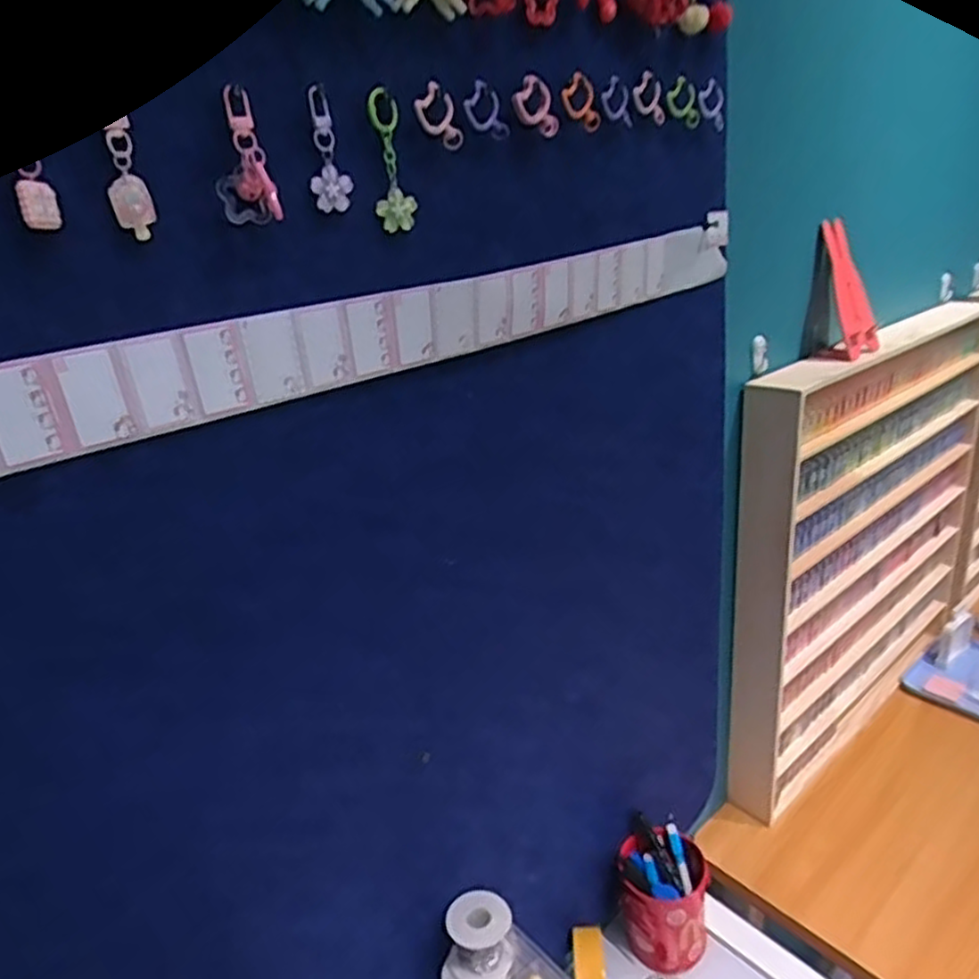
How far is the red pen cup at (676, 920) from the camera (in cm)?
80.0
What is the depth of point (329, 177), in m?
0.40
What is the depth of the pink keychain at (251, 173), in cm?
37.0
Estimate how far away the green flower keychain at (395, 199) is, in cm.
43.0
